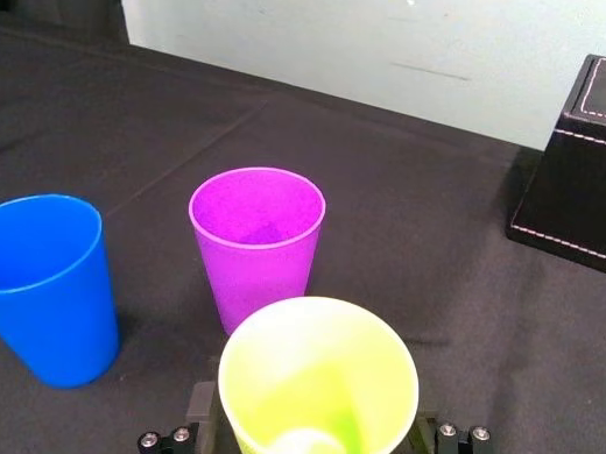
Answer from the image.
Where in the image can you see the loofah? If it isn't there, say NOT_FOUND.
NOT_FOUND

Locate a yellow-green cup with one point. If it isn't there, say NOT_FOUND.
(x=317, y=385)

Find the distance between point (x=190, y=376) and the camera. In mm, please.
About 234mm.

